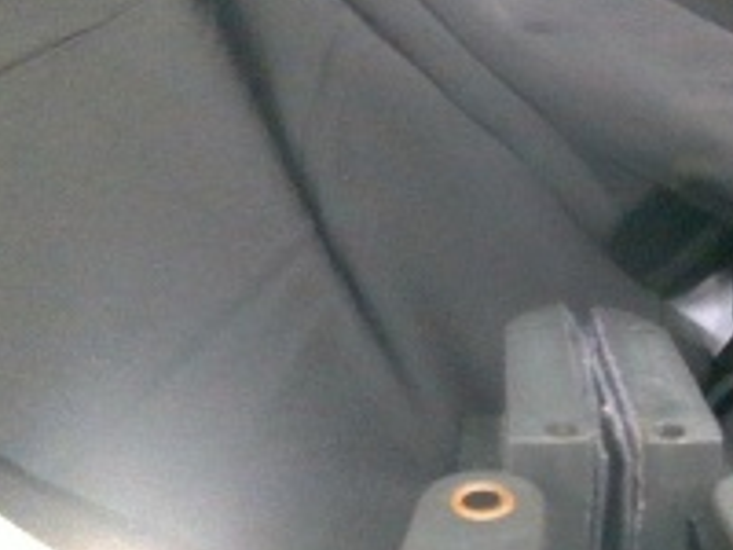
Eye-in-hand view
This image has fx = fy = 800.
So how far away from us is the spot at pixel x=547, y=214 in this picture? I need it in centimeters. Its depth is about 11.9 centimeters.
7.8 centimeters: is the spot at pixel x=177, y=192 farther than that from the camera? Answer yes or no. Yes
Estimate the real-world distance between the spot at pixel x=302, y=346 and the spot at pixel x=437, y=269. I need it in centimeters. It comes to 2.3 centimeters.
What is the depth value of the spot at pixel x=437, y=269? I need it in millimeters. I'd estimate 118 millimeters.
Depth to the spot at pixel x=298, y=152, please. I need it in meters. Estimated at 0.137 meters.
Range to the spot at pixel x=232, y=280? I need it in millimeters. Maybe 123 millimeters.
